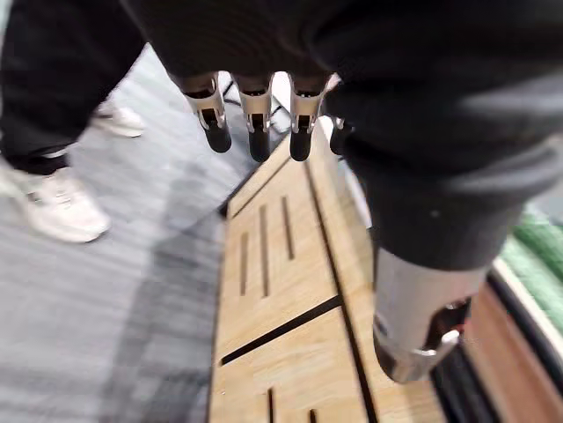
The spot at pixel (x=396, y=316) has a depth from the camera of 89mm.
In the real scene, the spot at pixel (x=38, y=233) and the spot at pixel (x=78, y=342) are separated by 261mm, point to point.
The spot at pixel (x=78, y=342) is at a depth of 563mm.
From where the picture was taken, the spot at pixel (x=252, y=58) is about 88mm away.
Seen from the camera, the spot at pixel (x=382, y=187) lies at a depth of 70mm.
